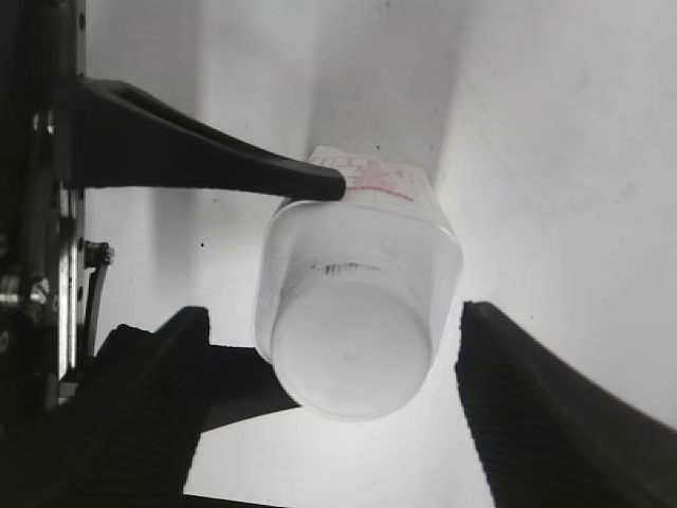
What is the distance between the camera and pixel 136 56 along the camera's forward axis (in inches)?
8.95

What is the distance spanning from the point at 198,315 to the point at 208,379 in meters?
0.018

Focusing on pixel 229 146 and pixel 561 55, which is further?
pixel 561 55

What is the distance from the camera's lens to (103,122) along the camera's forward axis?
0.397 ft

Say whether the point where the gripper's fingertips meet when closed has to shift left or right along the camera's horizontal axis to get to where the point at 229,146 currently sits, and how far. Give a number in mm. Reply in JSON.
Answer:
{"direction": "left", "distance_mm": 28}

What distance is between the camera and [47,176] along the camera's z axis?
127mm

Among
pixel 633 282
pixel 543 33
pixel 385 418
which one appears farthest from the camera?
pixel 385 418

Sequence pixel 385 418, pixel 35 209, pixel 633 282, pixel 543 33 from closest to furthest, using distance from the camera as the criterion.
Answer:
pixel 35 209
pixel 543 33
pixel 633 282
pixel 385 418

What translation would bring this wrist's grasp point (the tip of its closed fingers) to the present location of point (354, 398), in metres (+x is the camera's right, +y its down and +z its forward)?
(0.005, 0.015, 0.006)

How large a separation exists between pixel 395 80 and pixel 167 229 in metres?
0.128

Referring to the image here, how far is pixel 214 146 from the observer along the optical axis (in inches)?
5.19

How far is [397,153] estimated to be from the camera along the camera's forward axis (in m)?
0.233

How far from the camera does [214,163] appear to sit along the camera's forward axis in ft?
0.436

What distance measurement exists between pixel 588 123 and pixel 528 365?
166 millimetres

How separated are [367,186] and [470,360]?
6.4 cm

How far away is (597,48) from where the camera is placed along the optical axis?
21.2 centimetres

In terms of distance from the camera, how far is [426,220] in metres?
0.146

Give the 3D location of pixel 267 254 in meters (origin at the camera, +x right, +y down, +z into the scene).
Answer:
(-0.021, 0.006, 0.149)

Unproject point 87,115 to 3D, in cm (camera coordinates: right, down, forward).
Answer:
(-5.8, -2.7, 11.9)

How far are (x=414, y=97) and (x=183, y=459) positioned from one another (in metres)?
0.171

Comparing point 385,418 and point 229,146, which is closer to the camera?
point 229,146

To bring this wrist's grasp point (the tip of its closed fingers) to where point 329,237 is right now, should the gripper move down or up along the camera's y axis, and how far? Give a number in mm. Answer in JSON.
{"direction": "up", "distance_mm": 25}

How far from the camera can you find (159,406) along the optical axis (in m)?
0.090

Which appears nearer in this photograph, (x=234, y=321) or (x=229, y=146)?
(x=229, y=146)

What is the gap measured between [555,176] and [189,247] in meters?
0.174

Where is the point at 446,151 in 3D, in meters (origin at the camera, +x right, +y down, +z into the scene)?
(0.047, -0.037, 0.231)

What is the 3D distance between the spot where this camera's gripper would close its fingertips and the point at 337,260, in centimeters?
2.1
